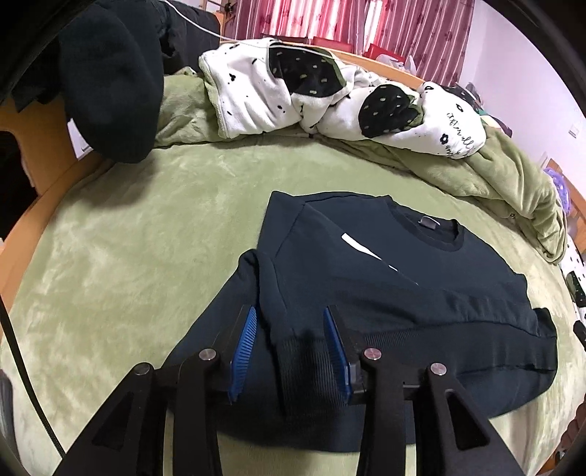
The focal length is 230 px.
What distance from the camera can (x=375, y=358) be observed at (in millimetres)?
74

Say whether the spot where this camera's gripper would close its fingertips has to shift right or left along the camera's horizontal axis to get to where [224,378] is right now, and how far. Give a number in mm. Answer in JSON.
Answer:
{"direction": "left", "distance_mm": 22}

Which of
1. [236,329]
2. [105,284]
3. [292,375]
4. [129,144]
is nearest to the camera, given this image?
[236,329]

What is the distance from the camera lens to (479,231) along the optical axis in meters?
0.373

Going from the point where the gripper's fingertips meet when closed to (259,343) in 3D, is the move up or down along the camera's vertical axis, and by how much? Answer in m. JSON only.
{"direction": "down", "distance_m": 0.029}

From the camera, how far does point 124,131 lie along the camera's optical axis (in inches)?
7.35

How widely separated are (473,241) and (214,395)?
18.64 inches

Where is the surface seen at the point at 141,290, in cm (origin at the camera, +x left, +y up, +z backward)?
(15.4, -3.8, -19.7)

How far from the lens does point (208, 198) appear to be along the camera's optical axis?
30.2cm

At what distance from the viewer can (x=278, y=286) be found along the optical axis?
0.575 feet

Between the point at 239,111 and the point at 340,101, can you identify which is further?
the point at 340,101

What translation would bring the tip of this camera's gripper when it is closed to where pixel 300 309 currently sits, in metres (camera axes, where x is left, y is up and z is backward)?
(-0.009, -0.007, -0.035)

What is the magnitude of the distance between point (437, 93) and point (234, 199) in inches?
20.30

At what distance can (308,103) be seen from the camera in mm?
351

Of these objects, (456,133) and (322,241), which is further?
(456,133)

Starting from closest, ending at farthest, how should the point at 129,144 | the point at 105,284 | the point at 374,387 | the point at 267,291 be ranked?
the point at 374,387 < the point at 267,291 < the point at 105,284 < the point at 129,144

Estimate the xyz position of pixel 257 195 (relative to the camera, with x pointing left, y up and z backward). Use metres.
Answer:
(0.047, 0.086, -0.318)

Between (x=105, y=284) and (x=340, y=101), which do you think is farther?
(x=340, y=101)

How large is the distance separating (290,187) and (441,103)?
40.7cm

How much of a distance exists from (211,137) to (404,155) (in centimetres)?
43.1

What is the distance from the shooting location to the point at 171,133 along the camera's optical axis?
378 millimetres

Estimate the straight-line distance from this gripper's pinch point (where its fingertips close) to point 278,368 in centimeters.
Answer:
4.3

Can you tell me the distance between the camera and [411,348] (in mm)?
149

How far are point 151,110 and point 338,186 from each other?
318 mm

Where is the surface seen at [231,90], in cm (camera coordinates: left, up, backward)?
(11.0, 31.0, -33.5)

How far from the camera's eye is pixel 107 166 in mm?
318

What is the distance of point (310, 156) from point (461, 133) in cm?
37.0
